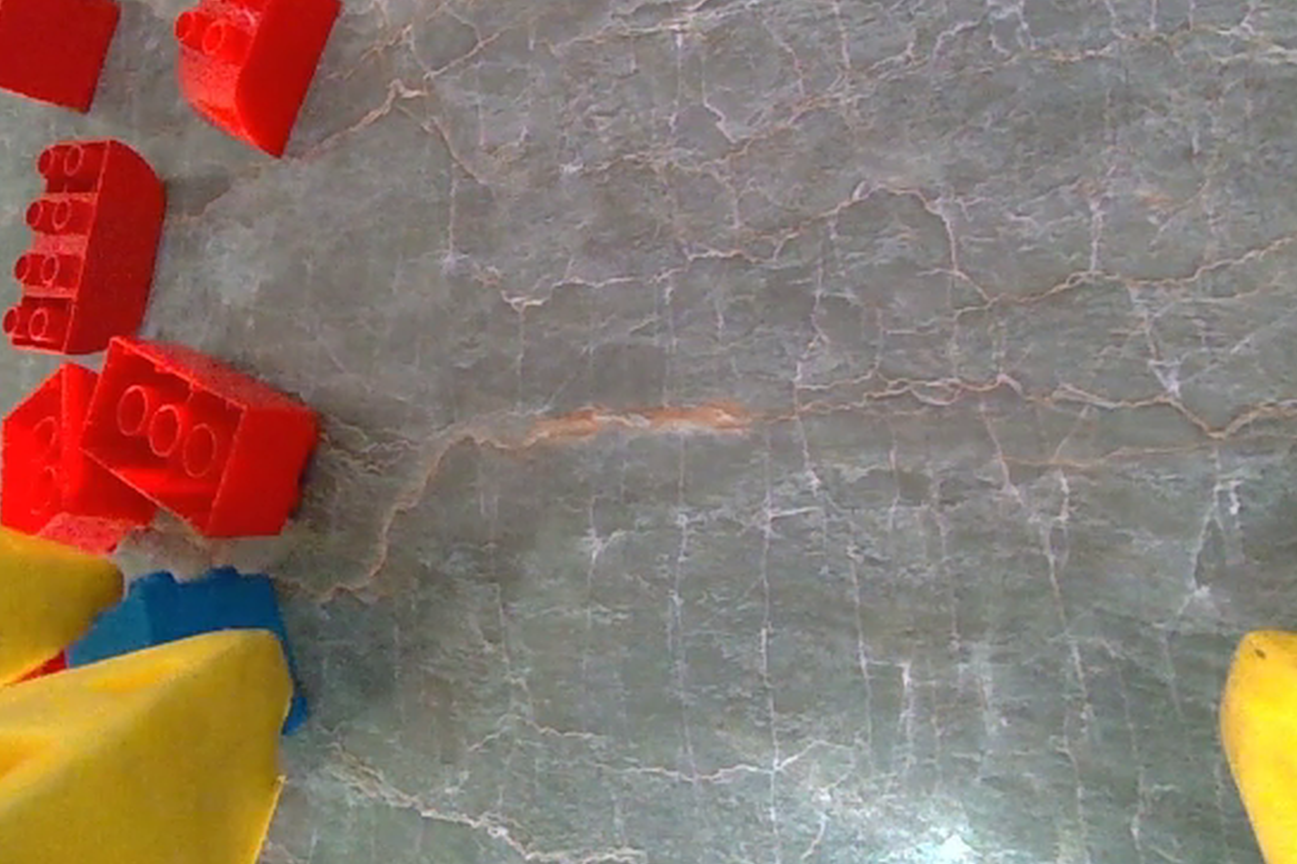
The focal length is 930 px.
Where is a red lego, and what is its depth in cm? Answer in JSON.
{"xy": [255, 32], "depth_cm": 24.1}
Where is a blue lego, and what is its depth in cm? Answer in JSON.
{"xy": [160, 610], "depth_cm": 20.8}
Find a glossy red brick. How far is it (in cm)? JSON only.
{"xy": [48, 24], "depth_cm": 29.7}
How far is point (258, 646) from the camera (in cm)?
8.7
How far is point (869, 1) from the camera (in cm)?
17.9
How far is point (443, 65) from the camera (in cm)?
23.3
